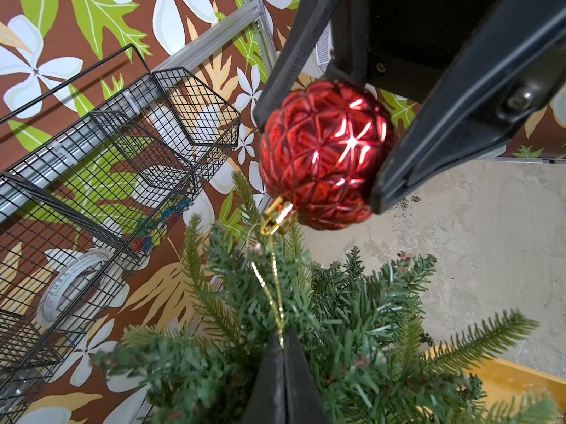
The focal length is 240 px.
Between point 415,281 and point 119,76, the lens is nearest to point 415,281.
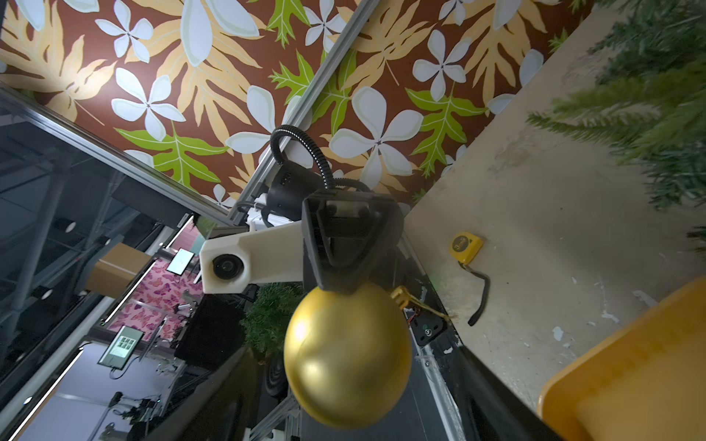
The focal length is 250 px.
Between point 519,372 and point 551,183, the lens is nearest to point 519,372.
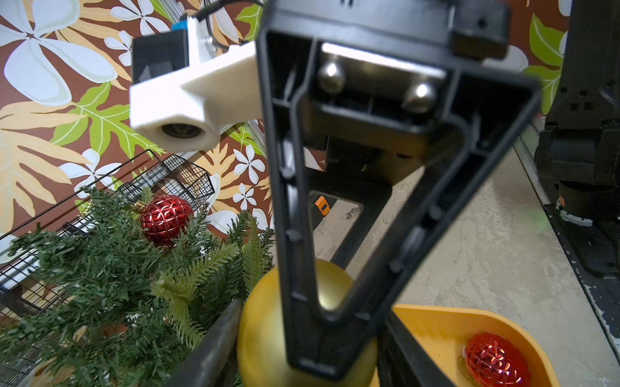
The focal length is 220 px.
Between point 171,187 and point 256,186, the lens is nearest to point 171,187.
